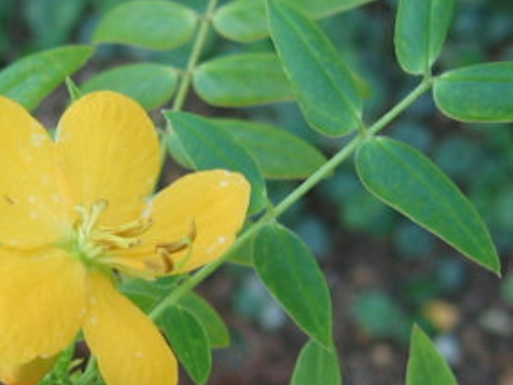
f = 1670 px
How far off is the green stem near (289, 197) from whoever took this picture?
around 203 millimeters
Checking: how far is the yellow petal near (0, 172) from my camera right now?
around 194 millimeters
I need the actual distance from the yellow petal near (0, 172) to the yellow flower near (74, 235), not the on-screen one.
around 12 millimeters
